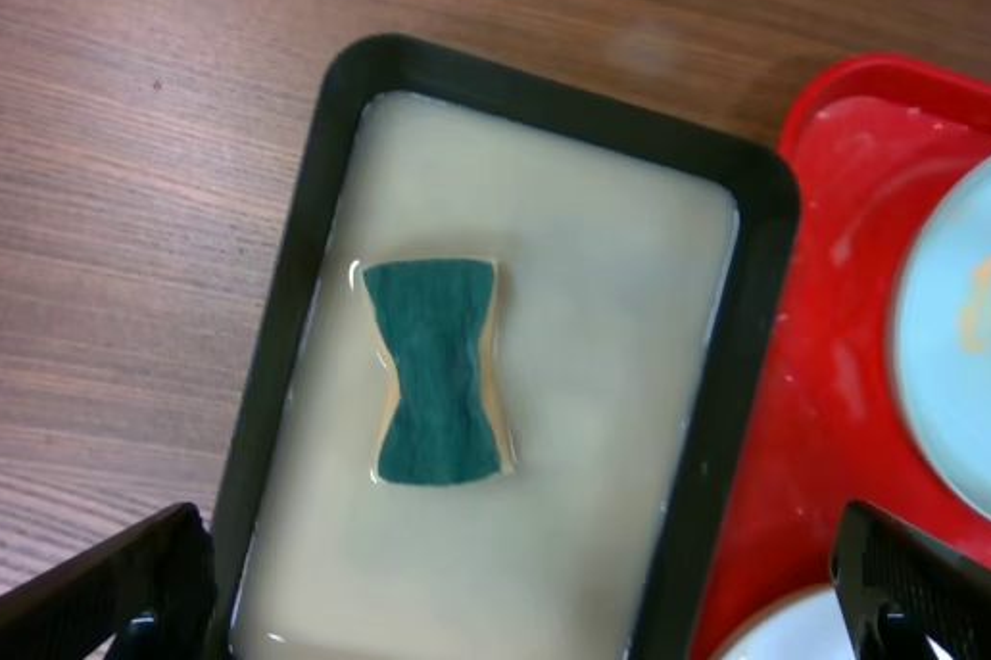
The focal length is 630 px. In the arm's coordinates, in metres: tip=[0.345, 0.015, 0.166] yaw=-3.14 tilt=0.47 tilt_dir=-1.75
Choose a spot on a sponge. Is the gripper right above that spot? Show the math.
Sponge: at (442, 447)
Spot straight below the gripper: (484, 401)
Gap right in the picture ≈ -0.016 m
Gap up in the picture ≈ -0.016 m
Picture right, in the arm's axes = (cos(yaw), sin(yaw)) = (cos(-3.14), sin(-3.14)) = (-1.000, -0.002)
Picture up, in the arm's axes = (-sin(yaw), cos(yaw)) = (0.002, -1.000)
Move = gap right × picture right + gap up × picture up = -0.016 × (-1.000, -0.002) + (-0.016) × (0.002, -1.000) = (0.016, 0.016) m
New position = tip + move = (0.345, 0.015) + (0.016, 0.016) = (0.361, 0.031) m
Length of the move = √(0.016² + 0.016²) = 0.023 m
Lined up (within 0.02 m)? 0.023 ≥ 0.02, so no
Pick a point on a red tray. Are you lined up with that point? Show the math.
Red tray: at (895, 123)
Spot straight below the gripper: (484, 401)
Gap right in the picture ≈ 0.188 m
Gap up in the picture ≈ 0.126 m
Picture right, in the arm's axes = (cos(yaw), sin(yaw)) = (cos(-3.14), sin(-3.14)) = (-1.000, -0.002)
Picture up, in the arm's axes = (-sin(yaw), cos(yaw)) = (0.002, -1.000)
Move = gap right × picture right + gap up × picture up = 0.188 × (-1.000, -0.002) + 0.126 × (0.002, -1.000) = (-0.188, -0.126) m
New position = tip + move = (0.345, 0.015) + (-0.188, -0.126) = (0.157, -0.111) m
Length of the move = √((-0.188)² + (-0.126)²) = 0.226 m
Lined up (within 0.02 m)? 0.226 ≥ 0.02, so no
